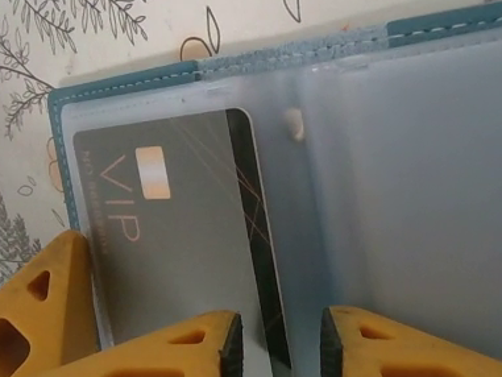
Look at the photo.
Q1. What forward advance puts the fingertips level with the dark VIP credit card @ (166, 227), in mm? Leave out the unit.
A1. 26

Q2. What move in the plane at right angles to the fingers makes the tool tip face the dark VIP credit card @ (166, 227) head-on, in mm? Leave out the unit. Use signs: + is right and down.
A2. -25, -5

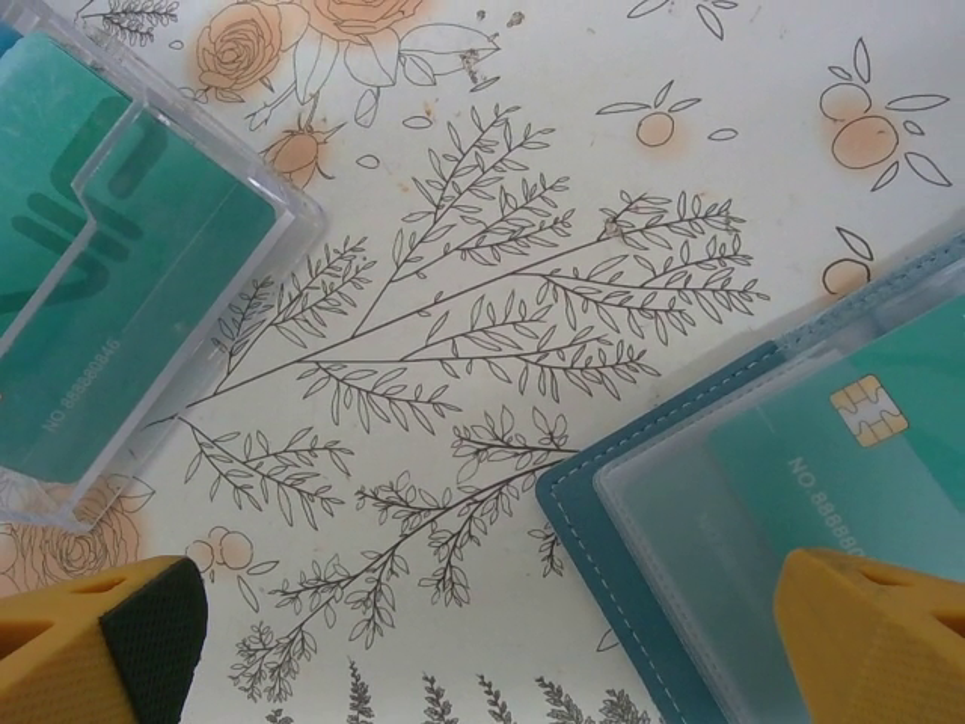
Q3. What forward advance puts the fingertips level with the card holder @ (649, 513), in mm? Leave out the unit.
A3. 27

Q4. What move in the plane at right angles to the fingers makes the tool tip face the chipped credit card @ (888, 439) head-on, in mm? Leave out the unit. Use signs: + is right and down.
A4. +74, -12

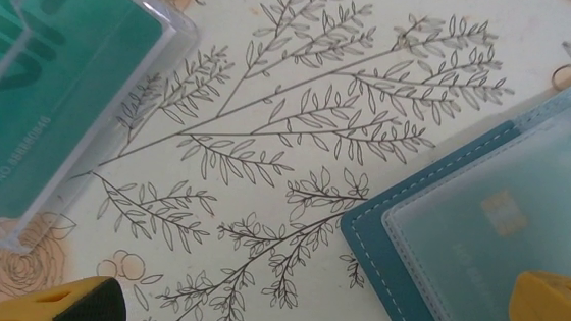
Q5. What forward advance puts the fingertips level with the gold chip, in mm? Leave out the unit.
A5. 23

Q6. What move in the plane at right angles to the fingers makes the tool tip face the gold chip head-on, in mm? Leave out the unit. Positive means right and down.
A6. +53, -8

